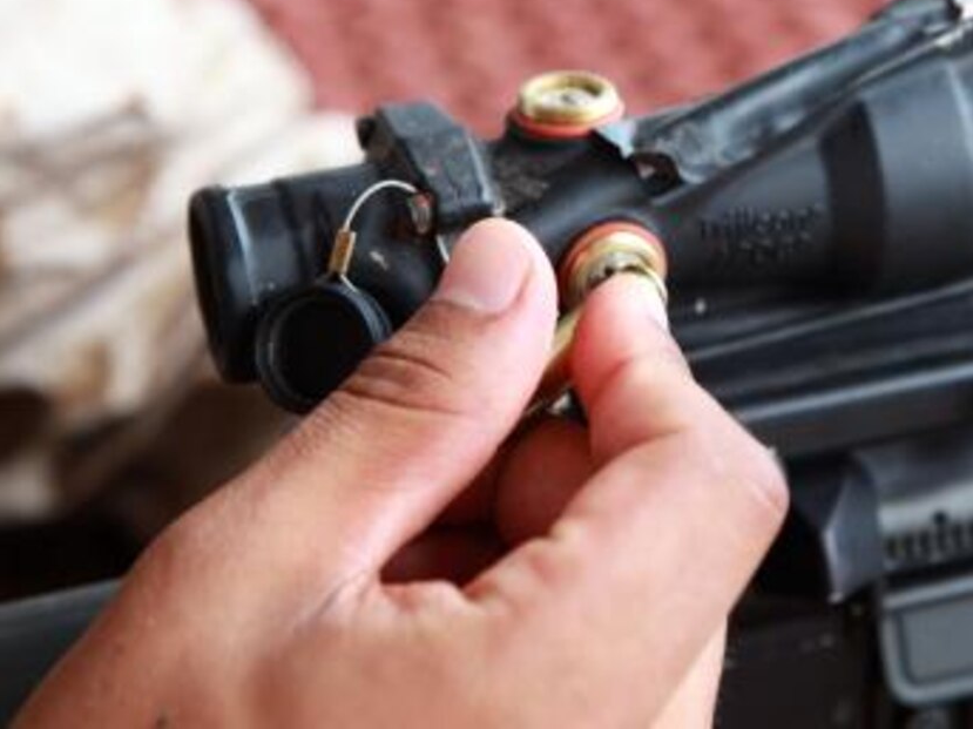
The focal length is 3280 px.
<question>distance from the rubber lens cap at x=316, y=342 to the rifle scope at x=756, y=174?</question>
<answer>approximately 67 mm</answer>
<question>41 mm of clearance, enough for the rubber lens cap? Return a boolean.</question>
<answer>true</answer>
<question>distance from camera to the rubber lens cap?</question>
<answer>approximately 414 mm</answer>
